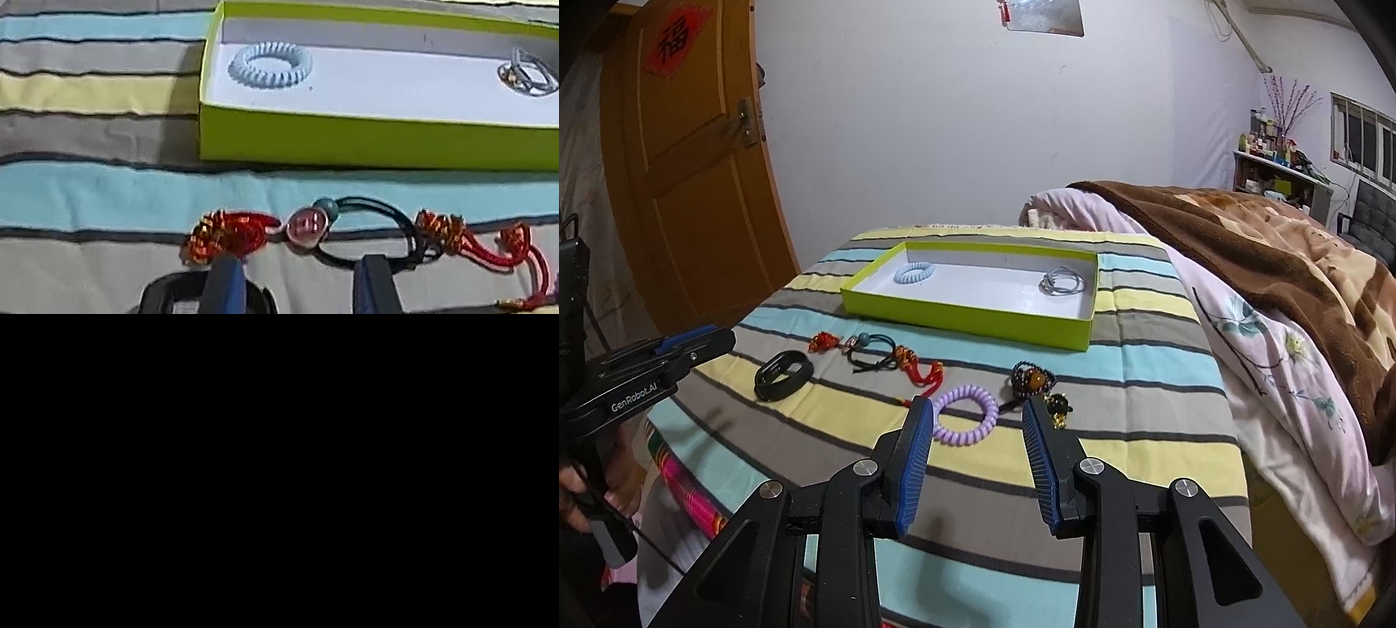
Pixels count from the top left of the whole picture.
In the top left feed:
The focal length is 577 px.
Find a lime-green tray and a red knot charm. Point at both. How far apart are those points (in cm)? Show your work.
Lime-green tray: at (427, 149), depth ≈ 30.0 cm
Red knot charm: at (227, 233), depth ≈ 24.6 cm
Difference in the image plane ≈ 10.5 cm
Depth difference = 30.0 - 24.6 = 5.4 cm
Distance = √(difference in the image plane² + depth difference²) = √(10.5² + 5.4²) = 11.8 cm
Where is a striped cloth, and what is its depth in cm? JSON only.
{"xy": [6, 231], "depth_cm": 24.2}
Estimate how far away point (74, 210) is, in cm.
25.9
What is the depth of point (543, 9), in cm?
54.1
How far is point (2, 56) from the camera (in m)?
0.378
